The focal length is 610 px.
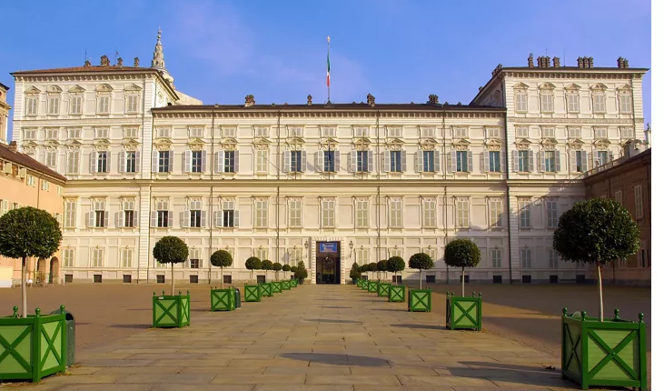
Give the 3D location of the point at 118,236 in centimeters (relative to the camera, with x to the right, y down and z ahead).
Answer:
(-1963, 380, 5570)

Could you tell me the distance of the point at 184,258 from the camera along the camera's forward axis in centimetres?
2514

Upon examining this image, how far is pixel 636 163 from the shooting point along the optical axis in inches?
1766

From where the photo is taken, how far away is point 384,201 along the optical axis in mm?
56586

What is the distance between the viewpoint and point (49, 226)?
12.1 meters

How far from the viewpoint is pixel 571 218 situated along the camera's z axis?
12882 mm

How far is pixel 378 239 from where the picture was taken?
5606 cm

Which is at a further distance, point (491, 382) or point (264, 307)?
point (264, 307)

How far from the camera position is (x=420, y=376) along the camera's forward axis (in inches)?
395

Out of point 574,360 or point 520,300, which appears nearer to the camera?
point 574,360

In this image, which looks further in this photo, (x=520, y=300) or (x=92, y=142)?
(x=92, y=142)

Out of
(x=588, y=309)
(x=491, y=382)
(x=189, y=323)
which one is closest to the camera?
(x=491, y=382)

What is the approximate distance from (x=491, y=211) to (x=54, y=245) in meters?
48.8

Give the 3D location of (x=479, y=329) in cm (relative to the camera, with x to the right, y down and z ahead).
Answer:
(409, 373, 1723)

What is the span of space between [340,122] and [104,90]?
2242cm

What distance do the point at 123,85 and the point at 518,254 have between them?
130 ft

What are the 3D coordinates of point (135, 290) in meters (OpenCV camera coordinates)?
(-13.88, 6.71, 42.92)

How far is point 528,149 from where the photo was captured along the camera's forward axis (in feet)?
189

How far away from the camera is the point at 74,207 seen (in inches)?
2208

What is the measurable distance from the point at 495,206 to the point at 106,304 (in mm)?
38619

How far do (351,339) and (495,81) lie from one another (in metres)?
50.1

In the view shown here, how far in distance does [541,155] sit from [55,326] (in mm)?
53637

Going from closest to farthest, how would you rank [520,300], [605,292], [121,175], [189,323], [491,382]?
1. [491,382]
2. [189,323]
3. [520,300]
4. [605,292]
5. [121,175]
